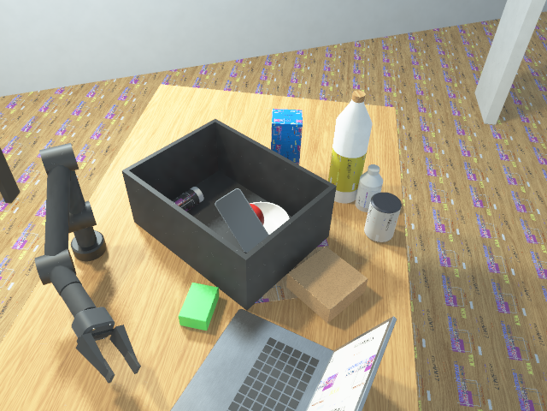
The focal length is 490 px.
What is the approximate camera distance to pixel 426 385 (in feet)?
5.928

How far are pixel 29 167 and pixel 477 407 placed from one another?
244.7 cm

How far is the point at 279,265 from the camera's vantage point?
108.3 cm

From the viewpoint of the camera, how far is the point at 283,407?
897 millimetres

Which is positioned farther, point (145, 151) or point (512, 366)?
point (512, 366)

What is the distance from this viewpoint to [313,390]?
92.2cm

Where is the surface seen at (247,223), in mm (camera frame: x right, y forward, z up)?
(-60, 1116, -40)

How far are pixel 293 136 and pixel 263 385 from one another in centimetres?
61.2

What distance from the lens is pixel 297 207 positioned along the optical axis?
48.73 inches

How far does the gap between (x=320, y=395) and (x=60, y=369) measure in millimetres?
510

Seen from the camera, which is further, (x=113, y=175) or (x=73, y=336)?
(x=113, y=175)

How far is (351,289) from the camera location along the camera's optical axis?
1.047 meters

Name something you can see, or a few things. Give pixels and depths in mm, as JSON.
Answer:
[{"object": "phone", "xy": [241, 220], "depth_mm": 1119}, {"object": "bottle", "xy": [349, 148], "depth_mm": 1195}, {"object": "can", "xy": [382, 217], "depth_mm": 1156}]

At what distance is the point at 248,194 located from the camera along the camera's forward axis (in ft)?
4.366

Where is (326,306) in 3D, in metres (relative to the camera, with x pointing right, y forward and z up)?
(0.110, 1.014, -0.210)

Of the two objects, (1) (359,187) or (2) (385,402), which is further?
(1) (359,187)

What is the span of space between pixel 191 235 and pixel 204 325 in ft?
0.639

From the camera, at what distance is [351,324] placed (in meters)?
1.045
